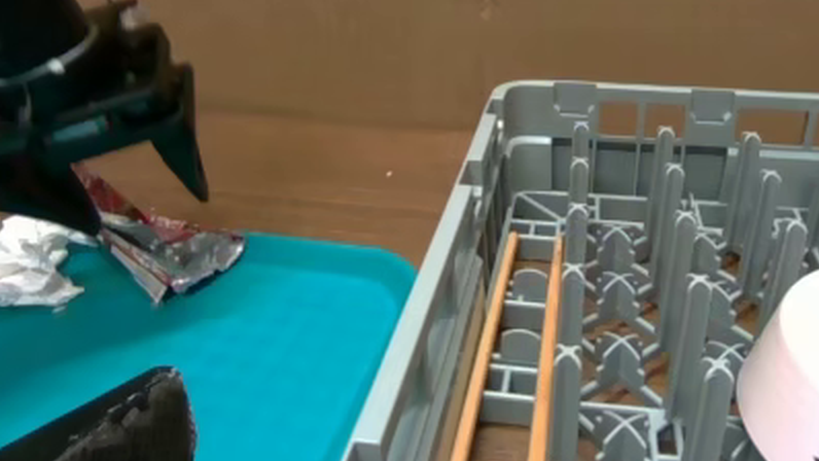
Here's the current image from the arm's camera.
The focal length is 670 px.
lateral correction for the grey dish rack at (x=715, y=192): Right: 15 centimetres
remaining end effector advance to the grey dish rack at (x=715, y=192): 36 centimetres
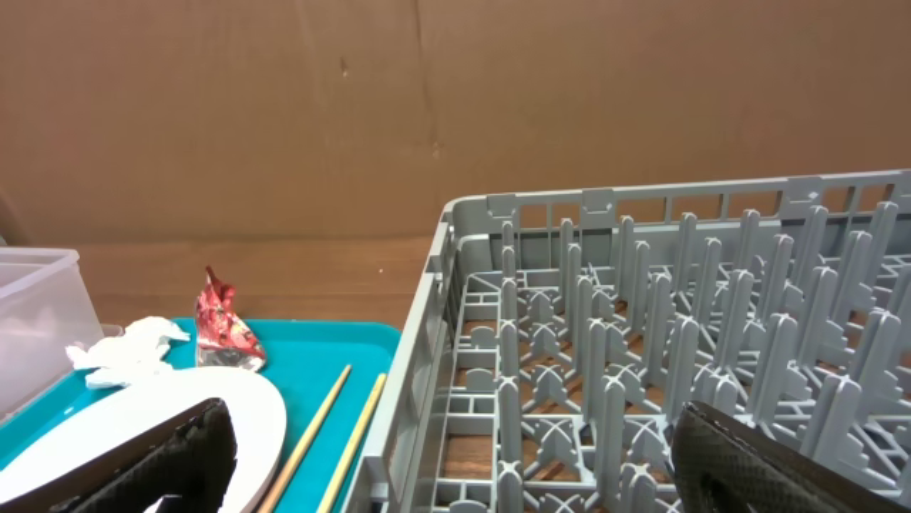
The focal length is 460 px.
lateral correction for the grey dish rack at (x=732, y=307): Right: 19 centimetres
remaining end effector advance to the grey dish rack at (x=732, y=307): 20 centimetres
